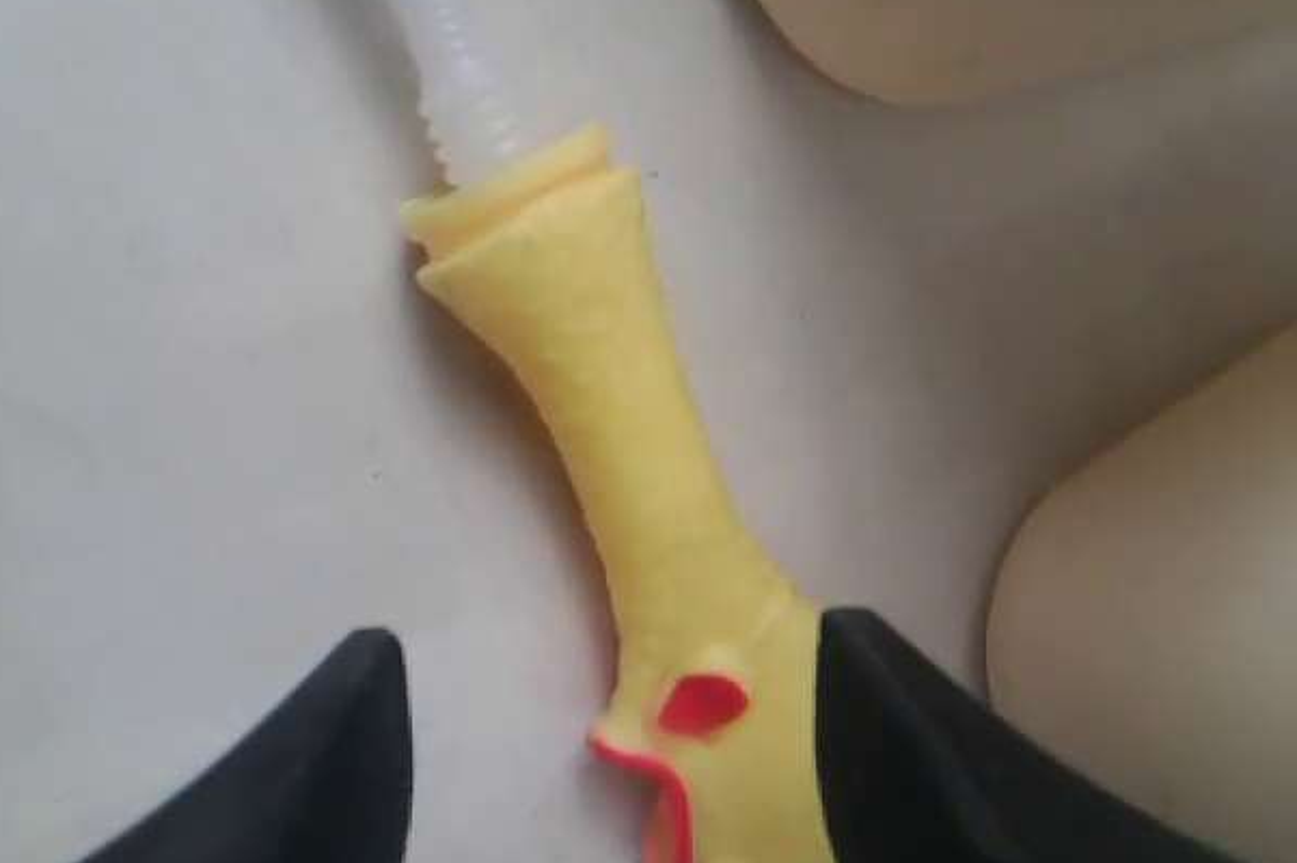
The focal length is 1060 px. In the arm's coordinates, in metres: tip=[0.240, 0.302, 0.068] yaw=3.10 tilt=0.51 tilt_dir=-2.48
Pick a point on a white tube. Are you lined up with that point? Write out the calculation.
White tube: pixel (447, 59)
Going straight down, the gripper lands at: (441, 588)
Offset right in the image ≈ -0.005 m
Offset up in the image ≈ 0.087 m
Image right, in the arm's axes = (cos(yaw), sin(yaw)) = (cos(3.10), sin(3.10)) = (-0.999, 0.042)
Image up, in the arm's axes = (-sin(yaw), cos(yaw)) = (-0.042, -0.999)
Move = offset right × image right + offset up × image up = -0.005 × (-0.999, 0.042) + 0.087 × (-0.042, -0.999) = (0.001, -0.087) m
New position = tip + move = (0.240, 0.302) + (0.001, -0.087) = (0.241, 0.215) m
Distance to move = √(0.001² + (-0.087)²) = 0.087 m
Lined up (within 0.02 m)? 0.087 ≥ 0.02, so no
